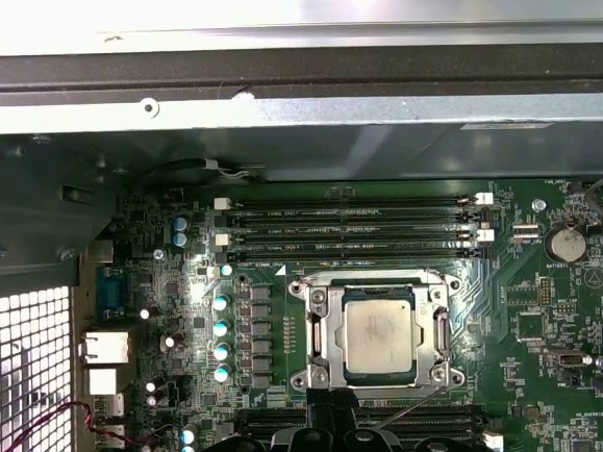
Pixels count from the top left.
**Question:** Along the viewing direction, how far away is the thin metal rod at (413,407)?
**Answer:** Roughly 23.9 centimeters from the viewpoint.

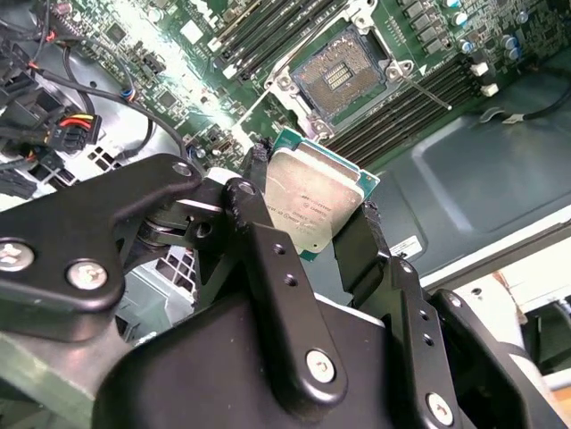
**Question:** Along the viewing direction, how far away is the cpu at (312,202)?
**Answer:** Roughly 14.7 centimeters from the viewpoint.

